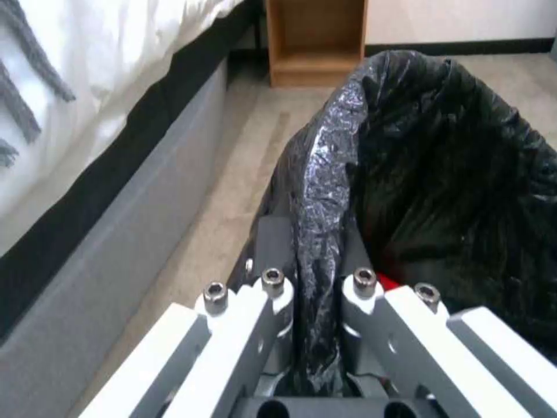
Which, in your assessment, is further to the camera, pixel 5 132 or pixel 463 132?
pixel 5 132

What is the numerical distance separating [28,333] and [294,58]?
1191mm

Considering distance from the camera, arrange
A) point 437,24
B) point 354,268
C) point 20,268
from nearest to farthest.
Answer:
point 354,268 → point 20,268 → point 437,24

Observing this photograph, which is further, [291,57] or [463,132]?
[291,57]

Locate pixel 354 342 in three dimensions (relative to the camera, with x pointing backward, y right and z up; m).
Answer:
(-0.088, 0.023, -0.031)

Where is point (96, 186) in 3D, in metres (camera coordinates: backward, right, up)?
(-0.439, -0.287, 0.028)

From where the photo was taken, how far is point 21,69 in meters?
0.277

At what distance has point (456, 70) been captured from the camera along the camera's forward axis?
161mm

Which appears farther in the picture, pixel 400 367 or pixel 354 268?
pixel 354 268

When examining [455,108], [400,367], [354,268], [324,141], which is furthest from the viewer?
[455,108]

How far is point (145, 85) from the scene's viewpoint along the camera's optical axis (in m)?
0.501

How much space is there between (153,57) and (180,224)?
0.990 ft

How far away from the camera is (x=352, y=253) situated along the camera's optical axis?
10.0 cm

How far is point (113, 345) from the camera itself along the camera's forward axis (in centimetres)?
51.0

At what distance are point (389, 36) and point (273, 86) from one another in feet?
1.978

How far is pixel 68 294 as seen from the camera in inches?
15.70

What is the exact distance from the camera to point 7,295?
31.9 centimetres

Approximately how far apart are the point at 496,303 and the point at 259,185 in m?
0.656

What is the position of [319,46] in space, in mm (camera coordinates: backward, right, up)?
(-1367, 189, 595)

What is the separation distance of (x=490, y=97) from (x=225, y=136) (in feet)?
3.013

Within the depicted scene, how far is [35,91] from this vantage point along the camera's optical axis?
286mm

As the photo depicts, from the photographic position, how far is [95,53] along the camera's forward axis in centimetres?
36.3

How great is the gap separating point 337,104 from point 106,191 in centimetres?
45.9
